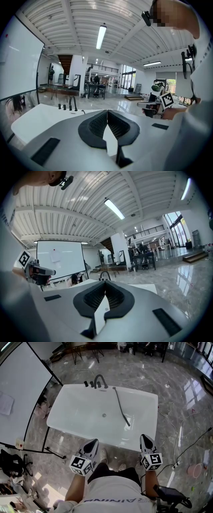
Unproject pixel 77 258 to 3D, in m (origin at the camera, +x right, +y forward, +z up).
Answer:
(-0.794, 1.330, -0.089)

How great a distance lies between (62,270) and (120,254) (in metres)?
3.578

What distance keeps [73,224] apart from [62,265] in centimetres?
203.2

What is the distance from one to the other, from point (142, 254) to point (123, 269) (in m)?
1.587

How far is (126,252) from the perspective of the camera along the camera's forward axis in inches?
120.06

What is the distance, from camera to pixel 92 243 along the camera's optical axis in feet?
15.415

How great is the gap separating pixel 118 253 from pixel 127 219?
253.3 centimetres

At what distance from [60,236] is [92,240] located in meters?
2.361

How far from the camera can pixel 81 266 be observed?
1377 millimetres

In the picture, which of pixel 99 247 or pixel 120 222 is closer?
pixel 120 222

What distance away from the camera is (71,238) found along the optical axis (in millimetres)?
2842

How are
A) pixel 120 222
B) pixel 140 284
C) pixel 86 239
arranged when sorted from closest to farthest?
1. pixel 140 284
2. pixel 120 222
3. pixel 86 239

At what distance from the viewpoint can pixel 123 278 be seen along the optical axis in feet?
6.906

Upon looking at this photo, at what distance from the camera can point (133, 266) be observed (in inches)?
106.07

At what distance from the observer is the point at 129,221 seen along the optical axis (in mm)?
2569

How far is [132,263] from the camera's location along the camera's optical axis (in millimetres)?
3038

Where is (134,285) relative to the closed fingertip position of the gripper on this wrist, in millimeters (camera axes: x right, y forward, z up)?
(451, 532, -401)

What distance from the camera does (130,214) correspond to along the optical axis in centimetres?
197.9

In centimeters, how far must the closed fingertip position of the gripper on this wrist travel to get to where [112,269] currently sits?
389.2

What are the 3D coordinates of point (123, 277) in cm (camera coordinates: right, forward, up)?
(86.2, 220.3, -105.1)

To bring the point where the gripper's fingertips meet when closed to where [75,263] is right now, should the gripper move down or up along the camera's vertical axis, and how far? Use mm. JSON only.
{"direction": "down", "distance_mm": 152}

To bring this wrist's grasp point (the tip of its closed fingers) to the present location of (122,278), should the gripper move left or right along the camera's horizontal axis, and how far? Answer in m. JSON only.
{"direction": "right", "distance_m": 0.821}

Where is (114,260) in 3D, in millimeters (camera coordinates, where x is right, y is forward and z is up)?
(812, 4755, -424)

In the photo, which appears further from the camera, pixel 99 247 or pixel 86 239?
pixel 99 247

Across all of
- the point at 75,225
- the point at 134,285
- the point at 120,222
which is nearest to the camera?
the point at 134,285

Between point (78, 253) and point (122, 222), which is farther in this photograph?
point (122, 222)

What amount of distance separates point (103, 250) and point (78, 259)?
4511 mm
